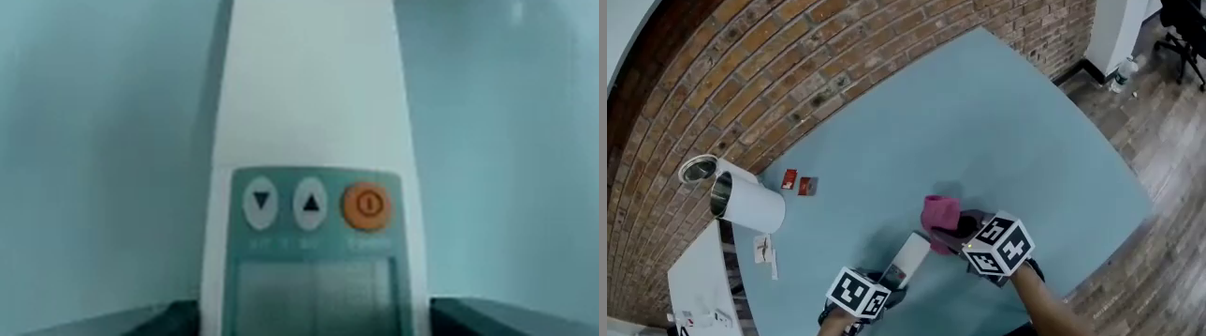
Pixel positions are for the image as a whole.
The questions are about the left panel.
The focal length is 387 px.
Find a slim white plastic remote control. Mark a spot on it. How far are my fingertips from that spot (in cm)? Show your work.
Where the fingertips would meet: at (337, 295), depth ≈ 11.0 cm
Slim white plastic remote control: at (312, 237), depth ≈ 9.1 cm
Ahead = object depth - fingertip depth = 9.1 - 11.0 = -1.9 cm
Right of the fingertips ≈ -0.8 cm
Down from the fingertips ≈ -2.4 cm
Total distance = √(ahead² + right² + down²) = √((-1.9)² + (-0.8)² + (-2.4)²) = 3.2 cm
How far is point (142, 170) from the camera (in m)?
0.113
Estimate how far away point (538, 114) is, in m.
0.154
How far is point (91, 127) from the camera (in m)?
0.116
